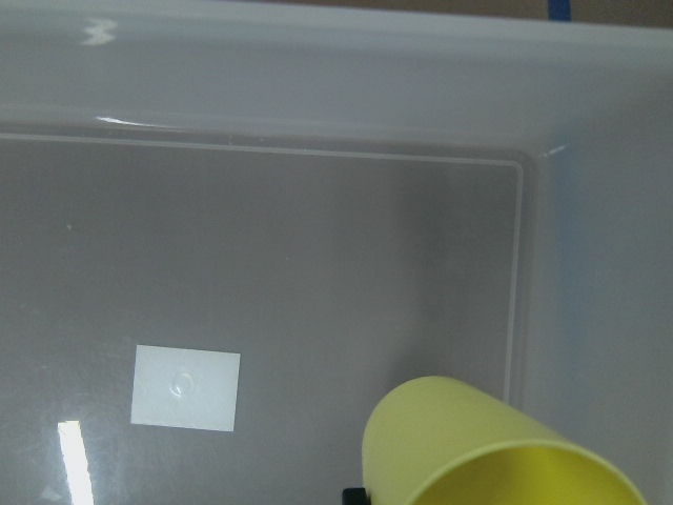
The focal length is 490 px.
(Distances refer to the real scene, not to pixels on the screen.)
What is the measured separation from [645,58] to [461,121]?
0.08m

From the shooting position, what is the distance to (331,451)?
0.22 meters

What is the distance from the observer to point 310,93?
170 millimetres

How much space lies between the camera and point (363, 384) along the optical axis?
0.707ft

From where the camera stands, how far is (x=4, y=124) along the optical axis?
0.21m

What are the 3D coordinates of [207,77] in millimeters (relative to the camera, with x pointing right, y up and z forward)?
(-42, 58, 159)

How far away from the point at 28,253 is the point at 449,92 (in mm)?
183

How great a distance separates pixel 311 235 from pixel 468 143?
0.08 meters

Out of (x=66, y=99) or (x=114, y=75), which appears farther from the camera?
(x=66, y=99)

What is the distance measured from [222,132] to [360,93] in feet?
0.23

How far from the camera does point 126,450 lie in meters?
0.21

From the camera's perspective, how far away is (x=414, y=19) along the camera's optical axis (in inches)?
4.56

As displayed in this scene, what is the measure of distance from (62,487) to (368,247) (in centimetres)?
17.0

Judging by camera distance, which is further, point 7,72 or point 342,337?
point 342,337

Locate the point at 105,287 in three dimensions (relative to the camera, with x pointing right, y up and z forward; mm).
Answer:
(-99, -14, 210)

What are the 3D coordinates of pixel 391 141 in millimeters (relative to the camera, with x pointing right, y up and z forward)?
(24, 49, 211)

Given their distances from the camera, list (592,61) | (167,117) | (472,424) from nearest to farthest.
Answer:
(592,61)
(472,424)
(167,117)

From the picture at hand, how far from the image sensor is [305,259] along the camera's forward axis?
0.21 m

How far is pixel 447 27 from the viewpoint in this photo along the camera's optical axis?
11.7 cm

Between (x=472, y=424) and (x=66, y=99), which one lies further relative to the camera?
(x=66, y=99)

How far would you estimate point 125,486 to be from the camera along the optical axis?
0.21m

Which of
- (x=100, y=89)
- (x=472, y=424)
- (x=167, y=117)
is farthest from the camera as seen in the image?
(x=167, y=117)

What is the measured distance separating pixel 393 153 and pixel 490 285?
7.2 centimetres
